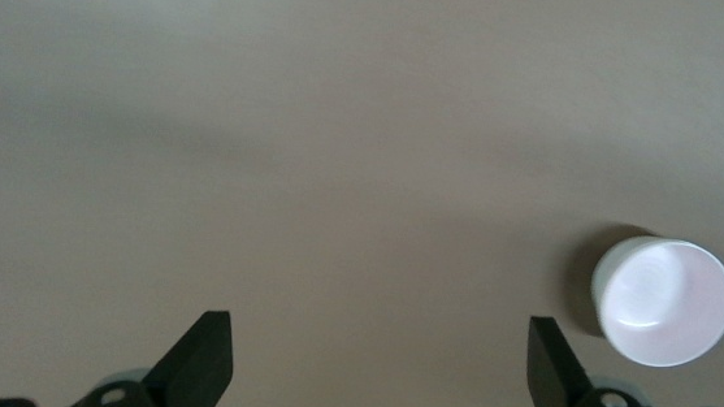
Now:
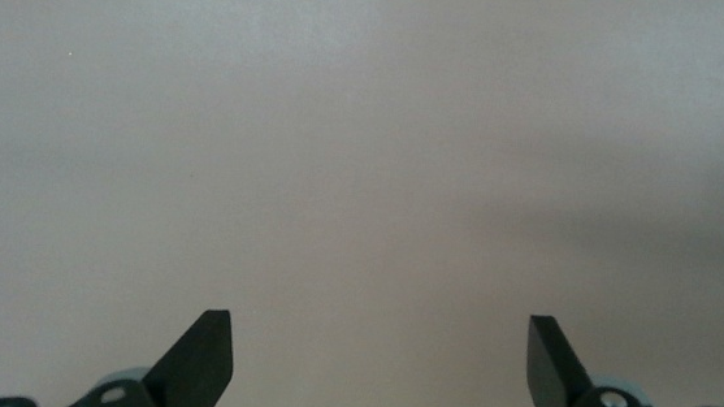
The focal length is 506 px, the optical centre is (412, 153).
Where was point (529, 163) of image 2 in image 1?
[264, 208]
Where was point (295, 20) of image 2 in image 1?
out of view
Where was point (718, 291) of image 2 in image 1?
[490, 394]
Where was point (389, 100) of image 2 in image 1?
[83, 104]
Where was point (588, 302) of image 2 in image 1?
[328, 391]
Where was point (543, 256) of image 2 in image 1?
[275, 329]
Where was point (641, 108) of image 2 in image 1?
[413, 156]
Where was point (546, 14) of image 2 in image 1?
[299, 19]
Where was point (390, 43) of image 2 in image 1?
[89, 28]
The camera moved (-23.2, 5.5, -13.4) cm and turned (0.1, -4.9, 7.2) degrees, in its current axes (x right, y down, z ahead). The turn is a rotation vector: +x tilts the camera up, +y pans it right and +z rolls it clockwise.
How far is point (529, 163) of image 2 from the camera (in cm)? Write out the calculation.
In image 1: (264, 208)
Lens distortion: small
Without the rotation = (264, 208) rotated by (-0.1, 4.9, -7.2) degrees = (318, 223)
Disparity in x = 318 − 529 = -211 px
Pixels from centre = 318 − 412 = -94 px
Depth = (focal length × move right − pixels from centre × move ahead) / disparity = (506 × (-23.2) − (-94) × (-13.4)) / (-211) = (-11739.2 − 1259.6) / (-211) = -12998.8 / (-211) = 61.6 cm
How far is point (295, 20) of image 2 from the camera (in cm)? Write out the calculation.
In image 1: out of view, so can't triangulate
Estimated depth ≈ 59.8 cm
